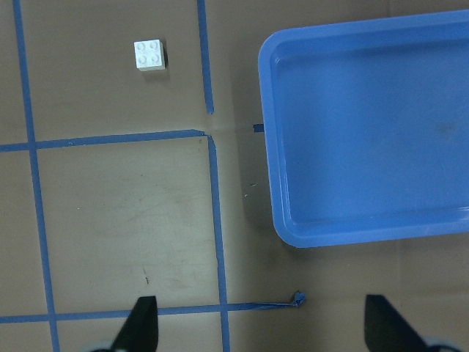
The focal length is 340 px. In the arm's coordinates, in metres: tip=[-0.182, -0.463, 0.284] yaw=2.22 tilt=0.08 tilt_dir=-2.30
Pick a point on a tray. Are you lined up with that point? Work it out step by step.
Tray: pixel (270, 147)
Where the gripper would land: (250, 211)
Gap right in the image: about 0.024 m
Gap up in the image: about 0.083 m
Image right, in the arm's axes = (cos(yaw), sin(yaw)) = (cos(2.22), sin(2.22)) = (-0.605, 0.797)
Image up, in the arm's axes = (-sin(yaw), cos(yaw)) = (-0.797, -0.605)
Move = gap right * image right + gap up * image up = 0.024 * (-0.605, 0.797) + 0.083 * (-0.797, -0.605) = (-0.081, -0.031) m
Target = tip + move = (-0.182, -0.463) + (-0.081, -0.031) = (-0.263, -0.494) m
Distance to move = sqrt((-0.081)^2 + (-0.031)^2) = 0.087 m
Lined up (within 0.02 m)? 0.087 >= 0.02, so no
